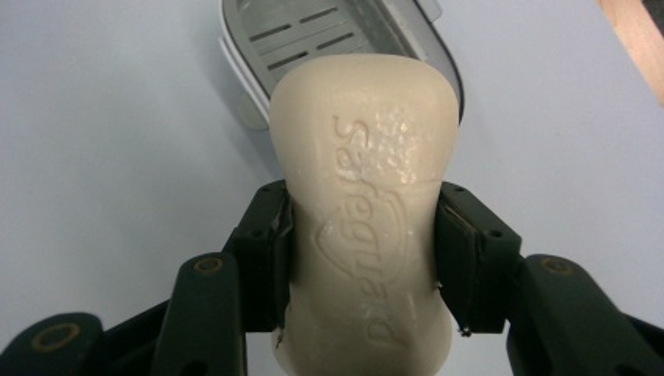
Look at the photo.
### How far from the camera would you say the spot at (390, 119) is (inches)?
3 inches

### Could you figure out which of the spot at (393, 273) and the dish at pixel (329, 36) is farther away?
The dish at pixel (329, 36)

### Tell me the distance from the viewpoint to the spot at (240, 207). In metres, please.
0.20 metres

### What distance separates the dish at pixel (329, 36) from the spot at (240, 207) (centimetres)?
10 centimetres

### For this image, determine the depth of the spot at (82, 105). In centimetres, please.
19 centimetres

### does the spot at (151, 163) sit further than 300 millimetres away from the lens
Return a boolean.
False

